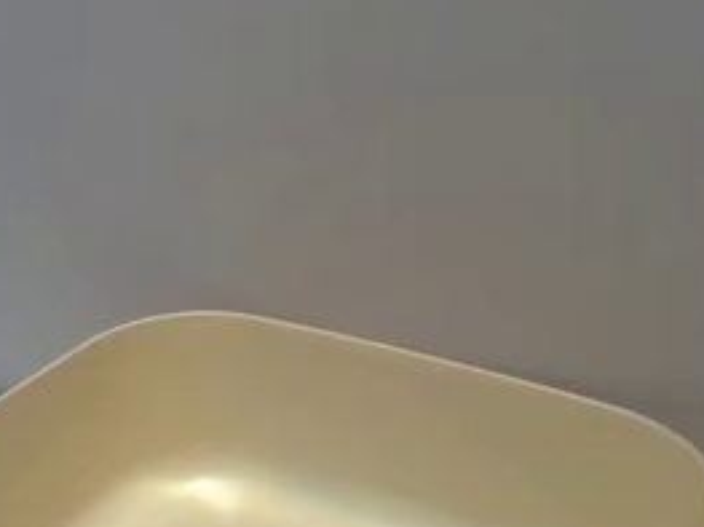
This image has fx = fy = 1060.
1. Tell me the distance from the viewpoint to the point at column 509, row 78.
Maybe 13 inches.
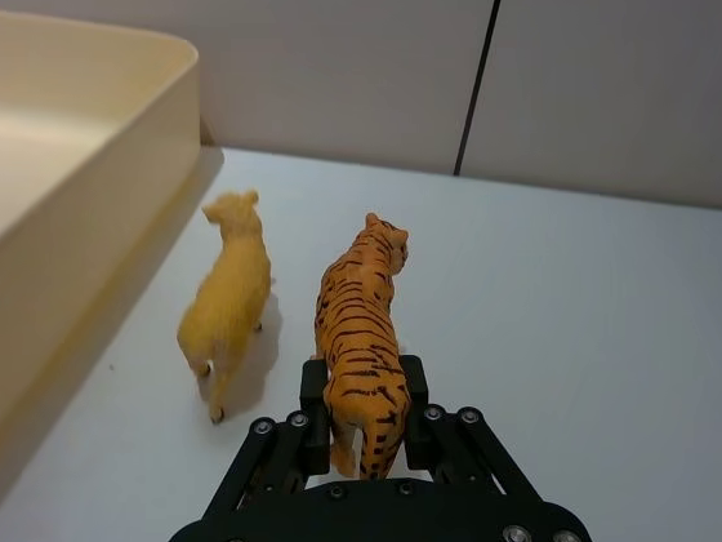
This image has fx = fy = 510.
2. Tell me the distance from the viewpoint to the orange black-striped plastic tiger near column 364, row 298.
Maybe 7 inches.
